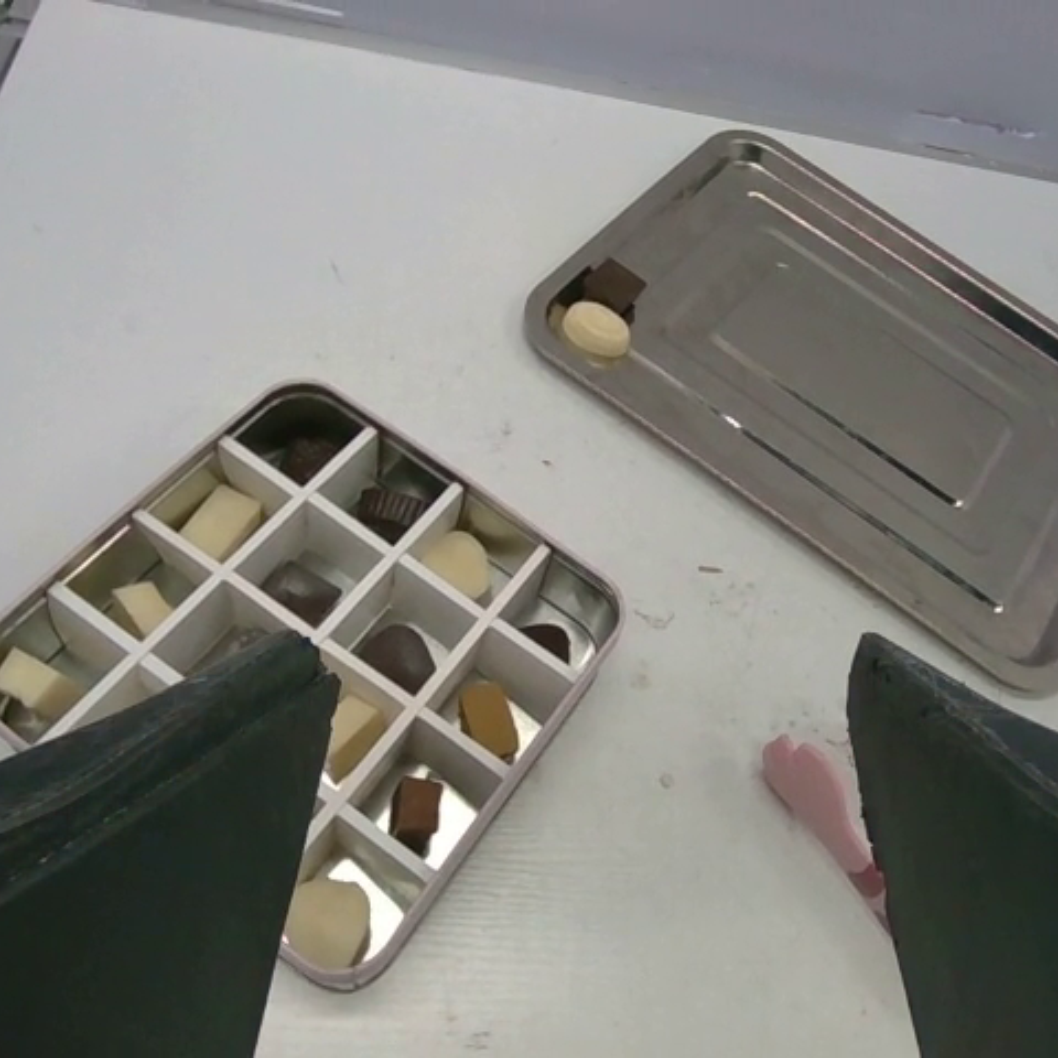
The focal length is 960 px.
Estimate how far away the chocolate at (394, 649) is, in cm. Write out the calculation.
Real size ≈ 2.9 cm
Opposite edges: (373, 633), (429, 676)
Size in the image = √((429 − 373)² + (676 − 633)²) = 71 px
Distance from the camera = focal length × real size / size in the image = 960 × 2.9 / 71 = 39.2 cm
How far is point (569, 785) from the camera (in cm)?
40.5
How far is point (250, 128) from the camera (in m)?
0.552
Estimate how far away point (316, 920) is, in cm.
33.1
